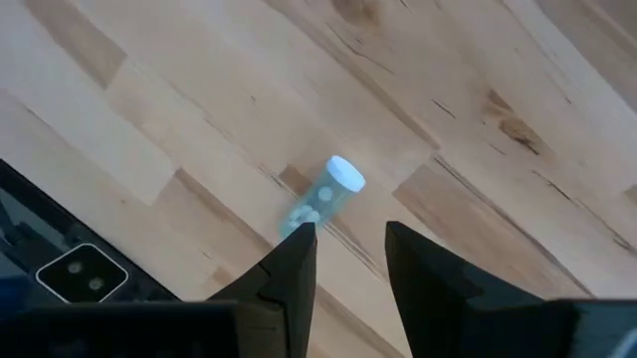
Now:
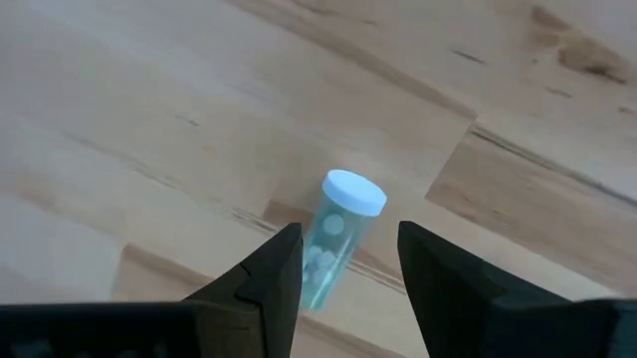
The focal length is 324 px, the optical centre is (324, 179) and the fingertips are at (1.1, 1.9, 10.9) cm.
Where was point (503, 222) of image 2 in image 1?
[441, 227]
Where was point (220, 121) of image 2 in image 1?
[271, 104]
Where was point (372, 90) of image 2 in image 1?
[375, 111]
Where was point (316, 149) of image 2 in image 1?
[327, 139]
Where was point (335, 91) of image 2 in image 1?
[352, 105]
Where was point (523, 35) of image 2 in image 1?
[479, 104]
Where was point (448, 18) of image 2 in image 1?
[435, 79]
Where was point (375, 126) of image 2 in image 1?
[370, 135]
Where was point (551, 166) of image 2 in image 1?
[481, 197]
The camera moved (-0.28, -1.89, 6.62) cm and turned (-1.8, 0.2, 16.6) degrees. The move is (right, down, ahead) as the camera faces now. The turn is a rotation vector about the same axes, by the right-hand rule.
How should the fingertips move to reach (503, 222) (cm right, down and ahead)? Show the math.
Match in image 1: (441, 227)
Lens distortion: small
Without the rotation = (441, 227) rotated by (1.8, -0.2, -16.6) degrees = (447, 182)
Parallax in x = 447 - 503 = -56 px
Pixels from centre = 447 - 324 = 123 px
Depth = (focal length * move right - pixels from centre * move ahead) / parallax = (324 * (-0.28) - 123 * 6.62) / (-56) = (-90.72 - 814.26) / (-56) = -904.98 / (-56) = 16.2 cm
Right of the camera = (x - centre x) * depth / focal length = (503 - 324) * 16.2 / 324 = 8.9 cm
Down from the camera = (y - centre y) * depth / focal length = (222 - 179) * 16.2 / 324 = 2.1 cm
Offset = (right, down, depth) - fingertips = (8.9, 2.1, 16.2) - (1.1, 1.9, 10.9) = (7.8, 0.2, 5.3) cm
Between the fingers? no
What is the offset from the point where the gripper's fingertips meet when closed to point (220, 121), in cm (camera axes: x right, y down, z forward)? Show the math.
Match in image 1: (271, 104)
Lens distortion: small
Without the rotation = (271, 104) rotated by (1.8, -0.2, -16.6) degrees = (249, 112)
Parallax in x = 249 - 220 = 29 px
Pixels from centre = 249 - 324 = -75 px
Depth = (focal length * move right - pixels from centre * move ahead) / parallax = (324 * (-0.28) - (-75) * 6.62) / 29 = (-90.72 - (-496.5)) / 29 = 405.78 / 29 = 14.0 cm
Right of the camera = (x - centre x) * depth / focal length = (220 - 324) * 14.0 / 324 = -4.5 cm
Down from the camera = (y - centre y) * depth / focal length = (121 - 179) * 14.0 / 324 = -2.5 cm
Offset = (right, down, depth) - fingertips = (-4.5, -2.5, 14.0) - (1.1, 1.9, 10.9) = (-5.6, -4.4, 3.1) cm
Between the fingers? no
